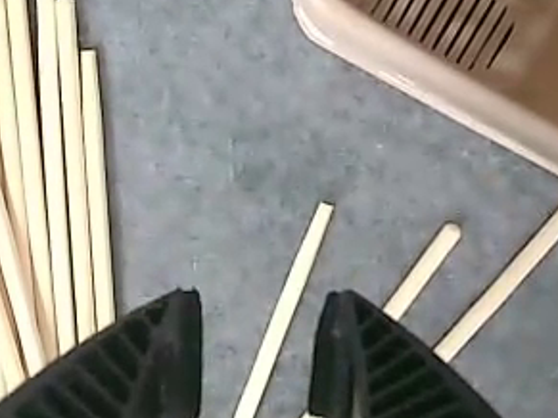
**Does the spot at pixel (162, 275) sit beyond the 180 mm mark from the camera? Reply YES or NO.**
YES

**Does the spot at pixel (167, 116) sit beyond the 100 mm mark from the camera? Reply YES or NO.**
YES

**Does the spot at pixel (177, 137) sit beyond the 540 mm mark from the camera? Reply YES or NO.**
NO

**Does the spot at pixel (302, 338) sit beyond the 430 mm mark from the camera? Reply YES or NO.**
NO

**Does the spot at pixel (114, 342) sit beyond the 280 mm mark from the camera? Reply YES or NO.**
NO

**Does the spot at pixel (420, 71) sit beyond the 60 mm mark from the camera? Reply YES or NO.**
YES

